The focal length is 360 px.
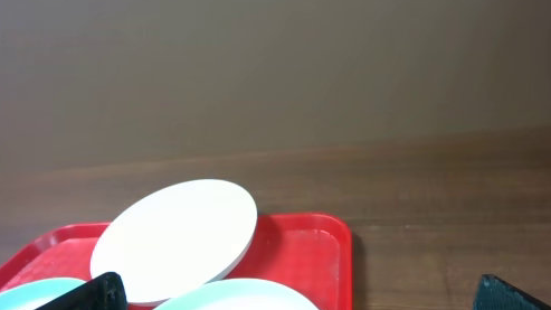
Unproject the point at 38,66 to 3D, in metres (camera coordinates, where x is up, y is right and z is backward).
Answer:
(0.154, -0.411, -0.657)

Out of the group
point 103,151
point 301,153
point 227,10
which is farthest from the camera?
point 103,151

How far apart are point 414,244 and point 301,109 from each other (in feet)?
1.020

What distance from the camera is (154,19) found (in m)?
0.583

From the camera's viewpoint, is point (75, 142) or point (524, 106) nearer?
point (524, 106)

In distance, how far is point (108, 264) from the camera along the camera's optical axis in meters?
0.396

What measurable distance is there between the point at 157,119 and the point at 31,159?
0.299m

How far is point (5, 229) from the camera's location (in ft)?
1.841

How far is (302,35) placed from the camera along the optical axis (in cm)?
55.3

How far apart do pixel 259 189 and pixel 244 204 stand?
0.341ft

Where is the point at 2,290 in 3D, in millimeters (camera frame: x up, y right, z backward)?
(-153, -306, -425)

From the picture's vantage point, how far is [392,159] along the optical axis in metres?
0.545

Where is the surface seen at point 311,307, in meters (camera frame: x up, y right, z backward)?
(-0.123, 0.029, -0.290)

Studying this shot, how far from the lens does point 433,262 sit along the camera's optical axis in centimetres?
33.9

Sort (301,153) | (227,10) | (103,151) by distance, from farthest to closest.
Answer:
(103,151)
(301,153)
(227,10)

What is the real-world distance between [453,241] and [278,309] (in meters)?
0.193

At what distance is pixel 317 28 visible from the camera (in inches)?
21.43

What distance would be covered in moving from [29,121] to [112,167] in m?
0.174

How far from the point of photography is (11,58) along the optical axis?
2.162 feet

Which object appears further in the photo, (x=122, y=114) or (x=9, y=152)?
(x=9, y=152)

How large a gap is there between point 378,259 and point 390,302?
0.056m

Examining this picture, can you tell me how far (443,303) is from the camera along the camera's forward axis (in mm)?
295

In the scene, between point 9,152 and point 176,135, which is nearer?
point 176,135
